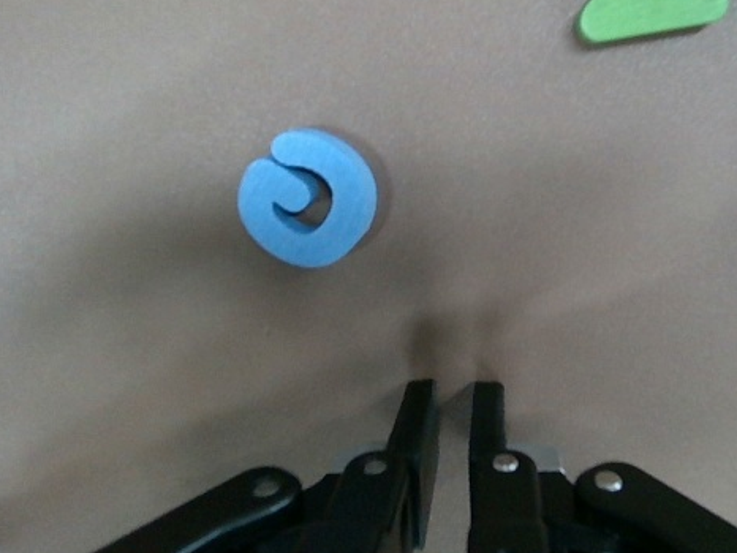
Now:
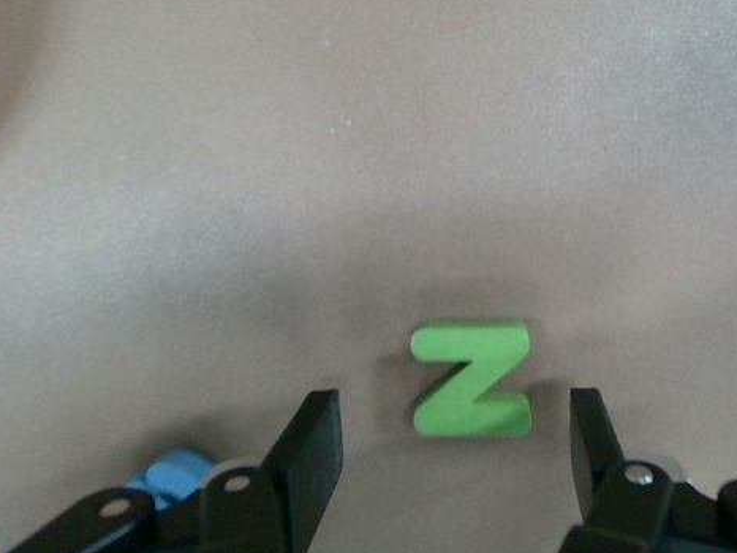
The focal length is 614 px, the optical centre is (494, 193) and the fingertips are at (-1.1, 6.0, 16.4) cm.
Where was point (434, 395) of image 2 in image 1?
out of view
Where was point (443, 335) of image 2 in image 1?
out of view
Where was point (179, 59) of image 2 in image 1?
out of view
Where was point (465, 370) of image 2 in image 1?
out of view
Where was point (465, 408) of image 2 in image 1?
out of view
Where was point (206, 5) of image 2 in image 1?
out of view
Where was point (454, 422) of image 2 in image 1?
[631, 17]
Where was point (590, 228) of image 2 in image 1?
out of view
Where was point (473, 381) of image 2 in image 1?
out of view
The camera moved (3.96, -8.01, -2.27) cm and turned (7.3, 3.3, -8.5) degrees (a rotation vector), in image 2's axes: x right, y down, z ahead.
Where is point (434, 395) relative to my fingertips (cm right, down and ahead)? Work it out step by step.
In image 1: out of view, so can't triangulate
Estimated depth ≈ 16.3 cm
Right of the camera = (x - centre x) · depth / focal length = (434 - 494) · 16.3 / 614 = -1.6 cm
Down from the camera = (y - centre y) · depth / focal length = (395 - 193) · 16.3 / 614 = 5.4 cm
From the fingertips = (right, down, depth) - fingertips = (-1.6, 5.4, 16.3) - (-1.1, 6.0, 16.4) = (-0.5, -0.6, -0.1) cm
Is that point where the fingertips would close? yes
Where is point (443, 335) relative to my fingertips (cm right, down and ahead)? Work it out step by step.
In image 1: out of view, so can't triangulate
Estimated depth ≈ 16.2 cm
Right of the camera = (x - centre x) · depth / focal length = (443 - 494) · 16.2 / 614 = -1.3 cm
Down from the camera = (y - centre y) · depth / focal length = (335 - 193) · 16.2 / 614 = 3.7 cm
From the fingertips = (right, down, depth) - fingertips = (-1.3, 3.7, 16.2) - (-1.1, 6.0, 16.4) = (-0.2, -2.3, -0.2) cm
Is that point where the fingertips would close? no
